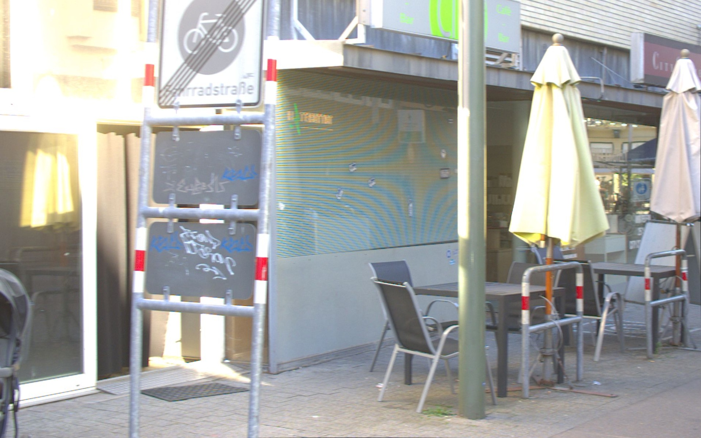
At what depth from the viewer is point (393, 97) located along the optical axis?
37.9ft

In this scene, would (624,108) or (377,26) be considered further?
(624,108)

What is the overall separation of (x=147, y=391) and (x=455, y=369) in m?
2.73

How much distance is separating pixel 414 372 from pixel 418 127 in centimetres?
296

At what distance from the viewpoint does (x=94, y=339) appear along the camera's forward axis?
8981 millimetres

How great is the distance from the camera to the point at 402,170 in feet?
38.4

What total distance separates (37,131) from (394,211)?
13.2 ft

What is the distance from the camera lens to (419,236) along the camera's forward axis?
473 inches

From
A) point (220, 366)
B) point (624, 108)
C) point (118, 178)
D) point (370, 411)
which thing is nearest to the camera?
point (370, 411)

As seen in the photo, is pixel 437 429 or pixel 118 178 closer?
pixel 437 429

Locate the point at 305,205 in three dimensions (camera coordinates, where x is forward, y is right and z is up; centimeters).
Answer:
(1032, -36, 7)

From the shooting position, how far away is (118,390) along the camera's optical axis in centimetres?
914

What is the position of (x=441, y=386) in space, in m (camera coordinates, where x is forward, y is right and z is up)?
(9.76, 0.73, -1.33)

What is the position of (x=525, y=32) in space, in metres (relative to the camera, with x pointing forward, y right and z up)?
(11.98, 1.70, 1.74)

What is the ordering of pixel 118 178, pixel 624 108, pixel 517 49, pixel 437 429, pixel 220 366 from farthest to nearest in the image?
pixel 624 108, pixel 517 49, pixel 220 366, pixel 118 178, pixel 437 429

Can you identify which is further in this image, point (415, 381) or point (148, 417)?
point (415, 381)

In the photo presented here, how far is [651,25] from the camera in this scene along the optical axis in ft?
54.6

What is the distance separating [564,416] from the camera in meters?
8.70

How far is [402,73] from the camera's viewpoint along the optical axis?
1022 cm

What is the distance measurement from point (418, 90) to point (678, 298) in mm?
3287

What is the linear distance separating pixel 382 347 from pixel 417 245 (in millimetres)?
1140

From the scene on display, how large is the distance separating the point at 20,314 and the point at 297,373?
4.08 metres

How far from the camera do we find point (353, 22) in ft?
36.2
